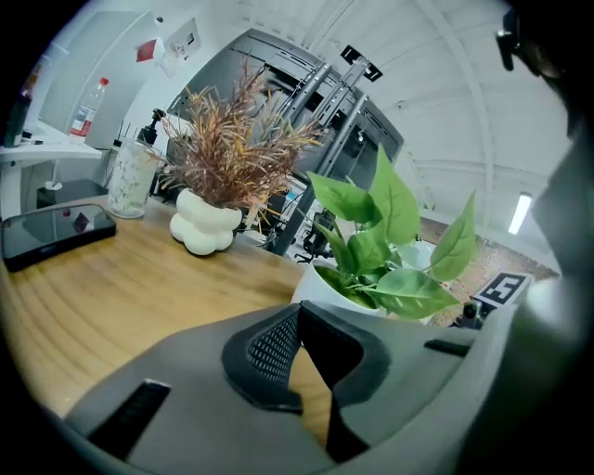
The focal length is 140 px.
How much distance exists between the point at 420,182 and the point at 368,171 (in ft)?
9.054

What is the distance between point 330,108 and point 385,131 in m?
0.324

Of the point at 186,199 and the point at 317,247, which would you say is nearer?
the point at 186,199

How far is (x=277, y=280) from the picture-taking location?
0.251 meters

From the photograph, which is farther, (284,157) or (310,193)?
(310,193)

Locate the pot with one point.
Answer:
(320, 288)

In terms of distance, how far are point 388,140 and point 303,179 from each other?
61.4cm

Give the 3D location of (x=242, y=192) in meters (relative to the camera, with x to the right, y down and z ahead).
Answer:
(-0.076, -0.062, 0.182)

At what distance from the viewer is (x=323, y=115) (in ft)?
1.474

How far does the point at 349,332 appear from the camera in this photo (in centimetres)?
6.3

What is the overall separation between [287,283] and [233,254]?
4.53 inches

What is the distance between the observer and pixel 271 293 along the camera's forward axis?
0.204 meters

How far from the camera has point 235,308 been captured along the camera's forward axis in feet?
0.466

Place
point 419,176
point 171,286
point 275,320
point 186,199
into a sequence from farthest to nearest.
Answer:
point 419,176, point 186,199, point 171,286, point 275,320

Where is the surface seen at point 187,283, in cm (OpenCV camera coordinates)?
(-12.6, 5.3, 13.2)

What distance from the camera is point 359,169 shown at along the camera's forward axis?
2.106 feet

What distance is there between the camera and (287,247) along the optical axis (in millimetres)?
540

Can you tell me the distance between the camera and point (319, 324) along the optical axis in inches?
3.22
